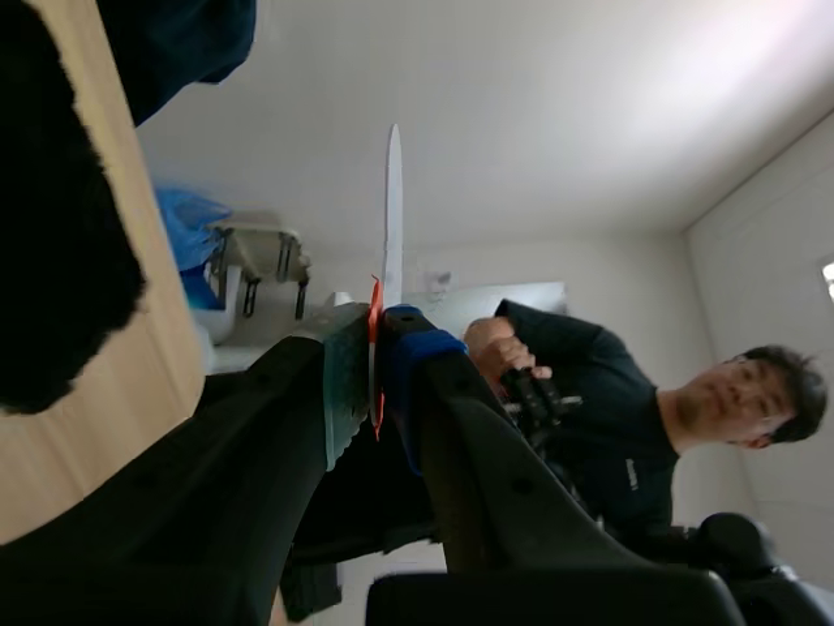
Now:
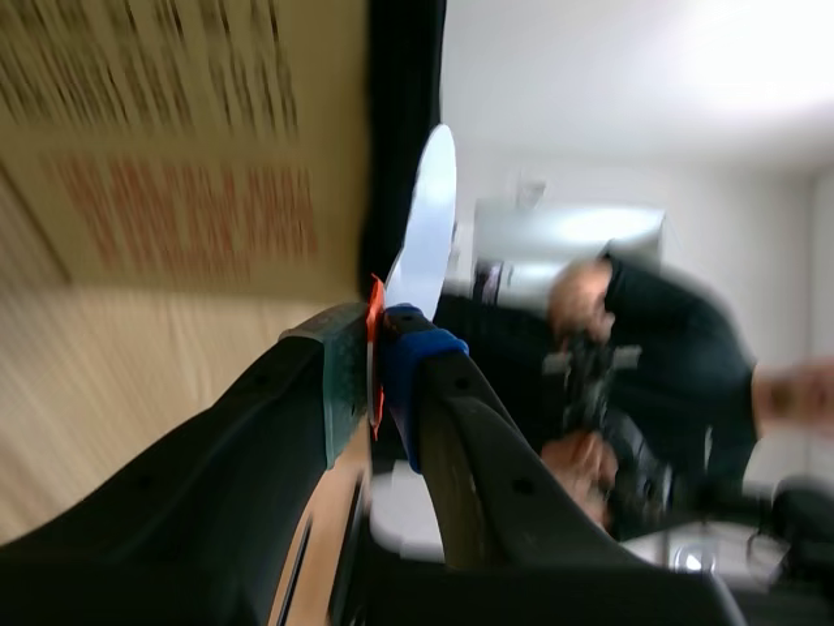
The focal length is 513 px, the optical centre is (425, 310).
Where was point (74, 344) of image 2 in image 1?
out of view
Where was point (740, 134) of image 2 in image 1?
[610, 202]
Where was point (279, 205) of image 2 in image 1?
out of view
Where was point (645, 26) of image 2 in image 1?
[500, 122]
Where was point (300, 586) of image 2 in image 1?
out of view
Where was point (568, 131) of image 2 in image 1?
[459, 221]
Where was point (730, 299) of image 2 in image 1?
[641, 350]
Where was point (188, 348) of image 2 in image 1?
out of view
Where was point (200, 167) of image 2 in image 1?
out of view
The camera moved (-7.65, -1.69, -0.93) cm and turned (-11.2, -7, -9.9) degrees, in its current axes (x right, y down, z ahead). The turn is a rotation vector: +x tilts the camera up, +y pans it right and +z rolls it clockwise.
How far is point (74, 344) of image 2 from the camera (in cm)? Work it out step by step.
Match in image 1: out of view, so can't triangulate
Depth ≈ 16.1 cm
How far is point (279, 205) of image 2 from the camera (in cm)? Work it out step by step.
Match in image 1: out of view, so can't triangulate
Depth ≈ 12.7 cm
